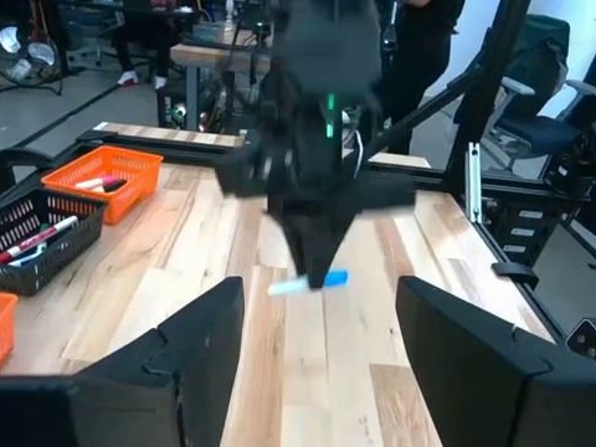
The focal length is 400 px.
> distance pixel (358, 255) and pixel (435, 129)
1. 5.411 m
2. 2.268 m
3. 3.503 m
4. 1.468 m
3. 3.503 m
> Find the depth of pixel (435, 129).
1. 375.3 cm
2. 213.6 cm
1. 375.3 cm
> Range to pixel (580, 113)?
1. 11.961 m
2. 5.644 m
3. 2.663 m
3. 2.663 m
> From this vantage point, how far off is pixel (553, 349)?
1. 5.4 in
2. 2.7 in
2. 2.7 in
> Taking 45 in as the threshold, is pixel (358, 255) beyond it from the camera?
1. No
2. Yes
1. No
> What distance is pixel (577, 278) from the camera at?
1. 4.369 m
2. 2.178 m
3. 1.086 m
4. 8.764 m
2. 2.178 m
